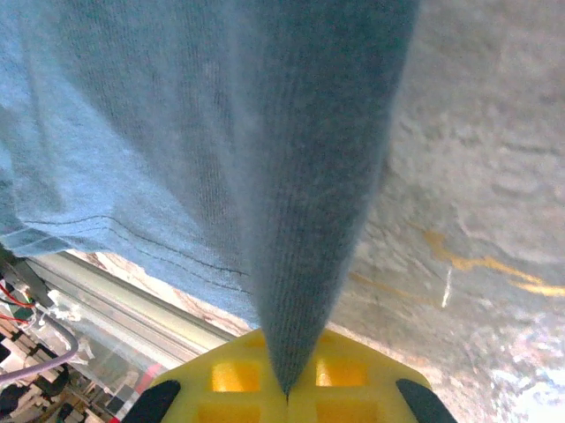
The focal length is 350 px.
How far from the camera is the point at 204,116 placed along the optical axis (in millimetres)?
70

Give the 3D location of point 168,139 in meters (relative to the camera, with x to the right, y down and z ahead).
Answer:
(-0.027, -0.017, 0.081)

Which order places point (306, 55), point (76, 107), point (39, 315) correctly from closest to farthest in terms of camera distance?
1. point (306, 55)
2. point (76, 107)
3. point (39, 315)

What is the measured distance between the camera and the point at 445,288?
0.069 meters

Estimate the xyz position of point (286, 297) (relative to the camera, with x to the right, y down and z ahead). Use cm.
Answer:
(0.1, 1.9, 7.8)

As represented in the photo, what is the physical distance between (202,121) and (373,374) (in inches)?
2.39

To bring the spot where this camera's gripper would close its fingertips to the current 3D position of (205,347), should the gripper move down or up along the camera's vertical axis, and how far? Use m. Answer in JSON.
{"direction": "down", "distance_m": 0.036}

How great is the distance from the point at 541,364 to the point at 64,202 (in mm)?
147

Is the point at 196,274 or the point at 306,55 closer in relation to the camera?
the point at 306,55

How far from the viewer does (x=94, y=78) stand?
8.2 cm

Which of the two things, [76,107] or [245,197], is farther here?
[76,107]

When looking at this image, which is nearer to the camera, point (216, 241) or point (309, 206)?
point (309, 206)

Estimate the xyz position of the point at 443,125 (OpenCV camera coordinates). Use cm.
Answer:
(2.3, -1.2, 4.9)

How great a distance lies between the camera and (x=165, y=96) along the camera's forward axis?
2.88 inches

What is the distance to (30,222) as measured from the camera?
0.437 ft

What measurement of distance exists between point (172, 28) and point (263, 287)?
0.057 m

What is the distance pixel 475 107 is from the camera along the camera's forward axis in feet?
0.149

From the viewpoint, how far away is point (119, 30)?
69mm

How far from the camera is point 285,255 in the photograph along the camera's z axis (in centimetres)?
7.2

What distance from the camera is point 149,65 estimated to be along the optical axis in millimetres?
70

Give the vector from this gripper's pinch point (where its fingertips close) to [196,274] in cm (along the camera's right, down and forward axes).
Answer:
(-2.9, -1.5, 1.8)

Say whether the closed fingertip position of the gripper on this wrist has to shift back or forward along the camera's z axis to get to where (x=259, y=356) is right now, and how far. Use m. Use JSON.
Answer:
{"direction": "back", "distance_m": 0.020}

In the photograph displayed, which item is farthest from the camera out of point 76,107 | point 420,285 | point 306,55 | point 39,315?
point 39,315

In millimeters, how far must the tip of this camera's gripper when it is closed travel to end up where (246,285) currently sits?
20

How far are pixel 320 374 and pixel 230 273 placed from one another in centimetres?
4.1

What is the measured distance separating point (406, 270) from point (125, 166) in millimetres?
79

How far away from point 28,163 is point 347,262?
12.1cm
